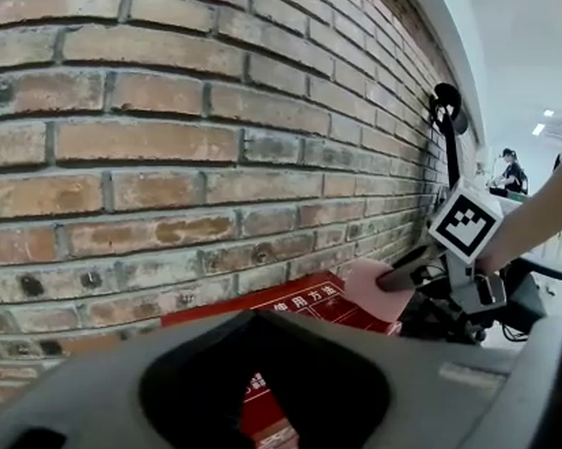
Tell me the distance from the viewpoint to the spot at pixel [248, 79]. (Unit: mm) I'd estimate 253 mm.
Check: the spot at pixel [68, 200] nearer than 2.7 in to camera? no
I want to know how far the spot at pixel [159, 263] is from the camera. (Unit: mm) The camera is 254 mm from the spot at pixel [159, 263].
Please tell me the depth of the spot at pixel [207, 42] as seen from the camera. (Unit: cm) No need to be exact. About 20 cm from the camera.
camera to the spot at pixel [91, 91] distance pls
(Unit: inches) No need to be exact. 6 in or so.
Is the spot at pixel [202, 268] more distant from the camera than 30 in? no
